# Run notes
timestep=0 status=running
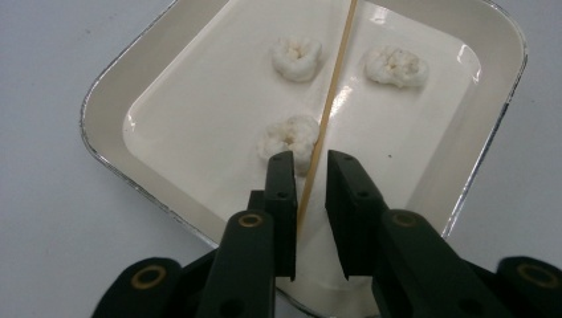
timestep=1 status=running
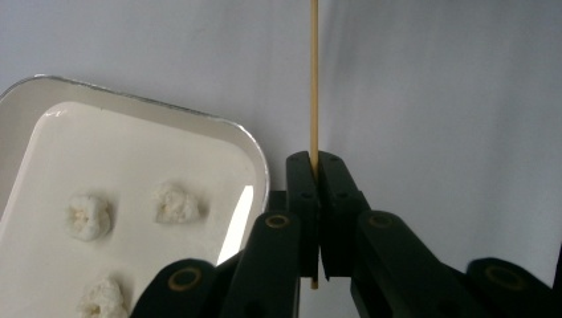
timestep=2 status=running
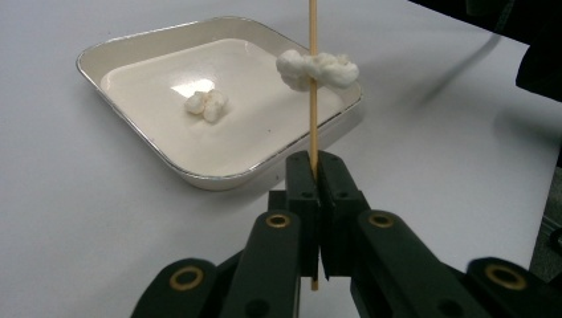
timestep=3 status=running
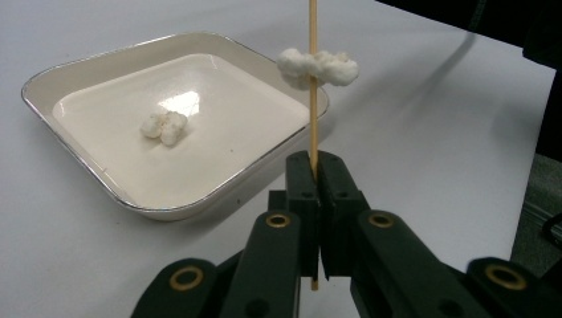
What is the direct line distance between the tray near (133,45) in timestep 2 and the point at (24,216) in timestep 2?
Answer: 5.4 inches
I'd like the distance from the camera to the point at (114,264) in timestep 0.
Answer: 4.5 inches
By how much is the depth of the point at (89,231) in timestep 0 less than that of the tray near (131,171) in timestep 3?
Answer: 1.4 inches
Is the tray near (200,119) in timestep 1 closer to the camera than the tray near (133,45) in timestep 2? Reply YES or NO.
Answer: YES
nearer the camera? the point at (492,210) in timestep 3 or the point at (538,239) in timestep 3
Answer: The point at (492,210) in timestep 3
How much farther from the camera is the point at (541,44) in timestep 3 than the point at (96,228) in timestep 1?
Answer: 2.6 inches
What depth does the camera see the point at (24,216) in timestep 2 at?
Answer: 4.9 inches
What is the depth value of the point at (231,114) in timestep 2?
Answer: 7.5 inches
